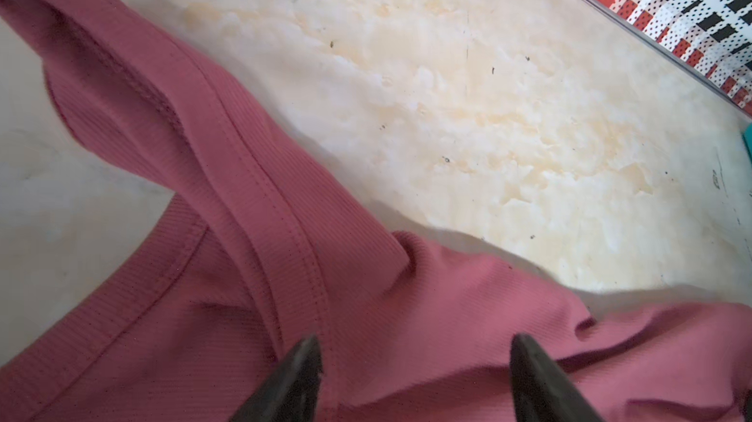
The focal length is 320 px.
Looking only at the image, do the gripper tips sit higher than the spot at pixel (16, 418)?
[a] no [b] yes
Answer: [b]
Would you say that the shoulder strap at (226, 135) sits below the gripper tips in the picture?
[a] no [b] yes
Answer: [a]
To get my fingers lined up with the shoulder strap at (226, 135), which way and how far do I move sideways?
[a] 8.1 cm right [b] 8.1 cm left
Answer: [b]
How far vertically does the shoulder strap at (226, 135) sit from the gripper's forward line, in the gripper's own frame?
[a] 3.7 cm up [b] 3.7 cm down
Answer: [a]
